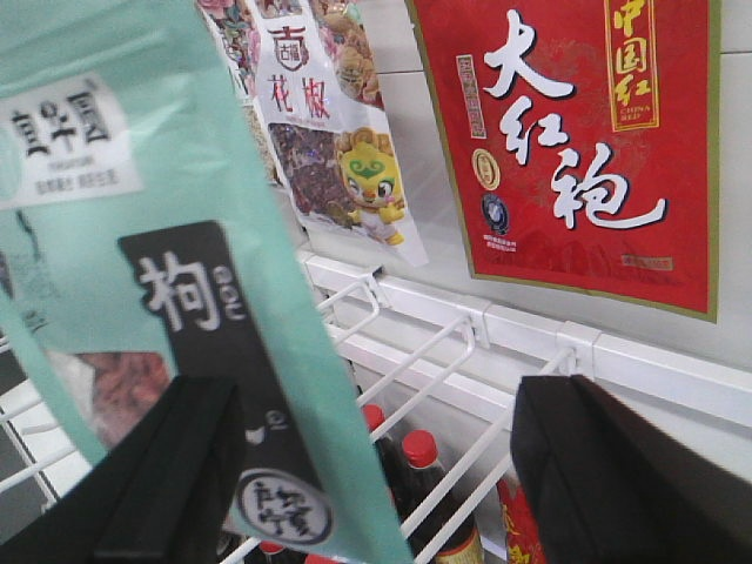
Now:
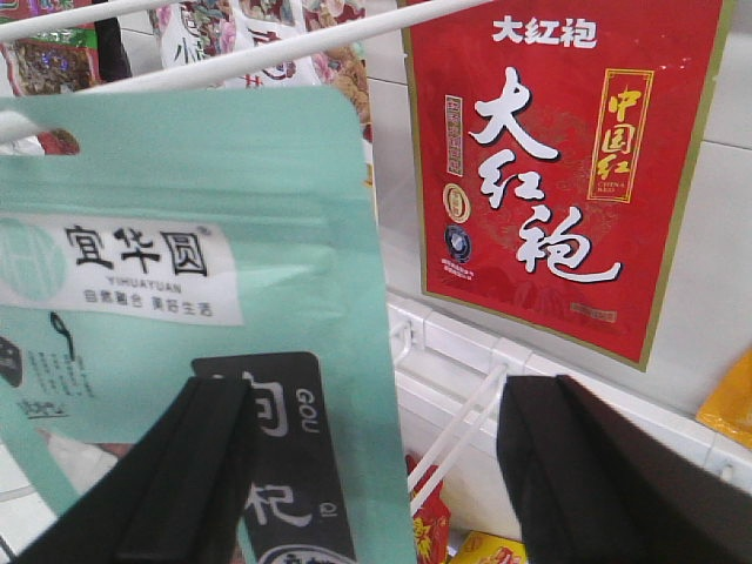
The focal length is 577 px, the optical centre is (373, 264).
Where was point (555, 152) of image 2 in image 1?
[569, 86]
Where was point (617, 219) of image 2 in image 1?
[649, 148]
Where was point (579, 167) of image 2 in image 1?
[597, 97]
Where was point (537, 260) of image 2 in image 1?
[575, 212]
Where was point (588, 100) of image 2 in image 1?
[592, 22]
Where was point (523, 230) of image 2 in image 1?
[554, 182]
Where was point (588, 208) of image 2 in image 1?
[616, 142]
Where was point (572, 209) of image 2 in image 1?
[600, 146]
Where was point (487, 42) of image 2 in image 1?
out of view
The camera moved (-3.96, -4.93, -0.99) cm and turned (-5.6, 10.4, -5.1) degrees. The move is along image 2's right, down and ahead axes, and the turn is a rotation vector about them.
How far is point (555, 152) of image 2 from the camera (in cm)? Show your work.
In image 1: (569, 86)
Lens distortion: small
Corrected for the turn = (569, 86) rotated by (5.6, -10.4, 5.1) degrees = (479, 46)
Disparity in y = 46 - 152 = -106 px
Pixels from centre = 46 - 264 = -218 px
Depth = (focal length · move down - pixels from centre · move ahead) / disparity = (577 · (-4.93) - (-218) · (-0.99)) / (-106) = (-2844.61 - 215.82) / (-106) = -3060.43 / (-106) = 28.9 cm
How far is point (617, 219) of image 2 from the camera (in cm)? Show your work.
In image 1: (649, 148)
Lens distortion: small
Corrected for the turn = (649, 148) rotated by (5.6, -10.4, 5.1) degrees = (545, 118)
Disparity in y = 118 - 219 = -101 px
Pixels from centre = 118 - 264 = -146 px
Depth = (focal length · move down - pixels from centre · move ahead) / disparity = (577 · (-4.93) - (-146) · (-0.99)) / (-101) = (-2844.61 - 144.54) / (-101) = -2989.15 / (-101) = 29.6 cm
